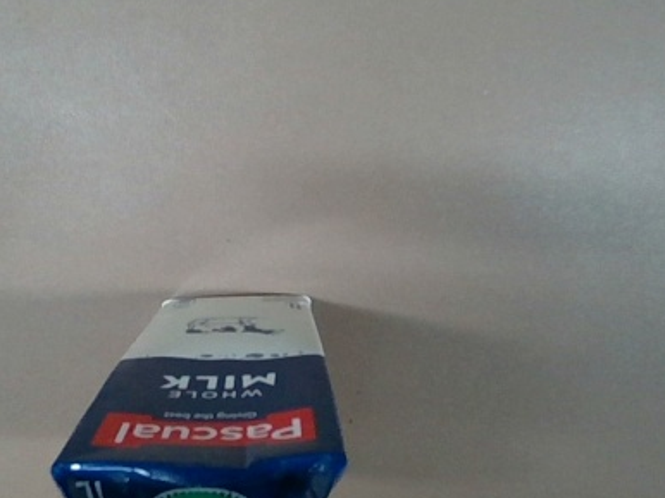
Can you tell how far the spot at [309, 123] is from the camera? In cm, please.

Approx. 32.1 cm.

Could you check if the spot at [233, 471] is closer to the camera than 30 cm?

Yes.

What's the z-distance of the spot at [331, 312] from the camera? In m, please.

Approx. 0.333 m.

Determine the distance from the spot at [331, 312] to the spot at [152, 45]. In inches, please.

Approx. 6.0 in.

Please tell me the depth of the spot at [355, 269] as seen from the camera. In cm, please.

Approx. 33.2 cm.

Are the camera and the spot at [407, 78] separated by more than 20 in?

No.

